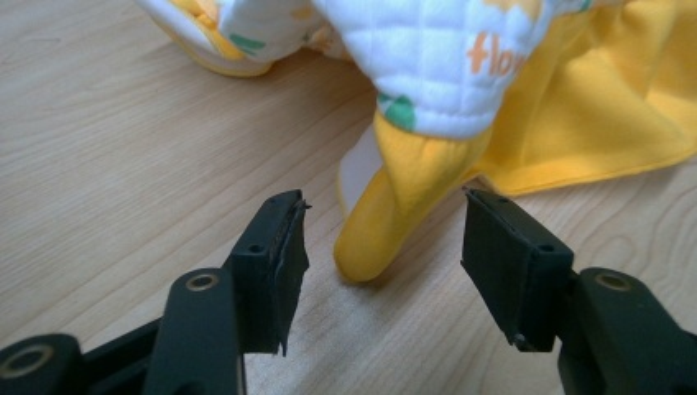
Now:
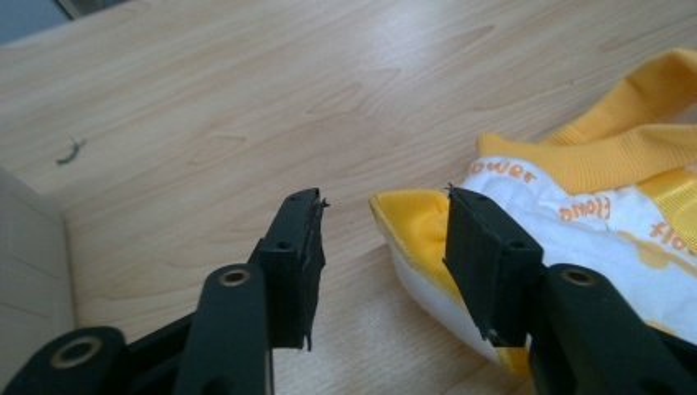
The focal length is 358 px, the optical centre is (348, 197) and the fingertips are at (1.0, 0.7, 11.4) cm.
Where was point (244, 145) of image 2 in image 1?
[59, 45]
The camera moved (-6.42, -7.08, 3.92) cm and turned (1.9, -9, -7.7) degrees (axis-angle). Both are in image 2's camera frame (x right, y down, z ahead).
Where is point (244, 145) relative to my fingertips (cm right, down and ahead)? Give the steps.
In image 1: (59, 45)
Lens distortion: small
With the camera's turn undone = (59, 45) rotated by (-1.9, 9, 7.7) degrees = (164, 43)
Parallax in y = 43 - 145 = -102 px
Pixels from centre = 43 - 197 = -154 px
Depth = (focal length · move down - pixels from centre · move ahead) / parallax = (358 · (-7.08) - (-154) · 3.92) / (-102) = (-2534.64 - (-603.68)) / (-102) = -1930.96 / (-102) = 18.9 cm
Right of the camera = (x - centre x) · depth / focal length = (244 - 348) · 18.9 / 358 = -5.5 cm
Down from the camera = (y - centre y) · depth / focal length = (145 - 197) · 18.9 / 358 = -2.7 cm
From the fingertips = (right, down, depth) - fingertips = (-5.5, -2.7, 18.9) - (1.0, 0.7, 11.4) = (-6.5, -3.4, 7.5) cm
Is that point where the fingertips would close? no
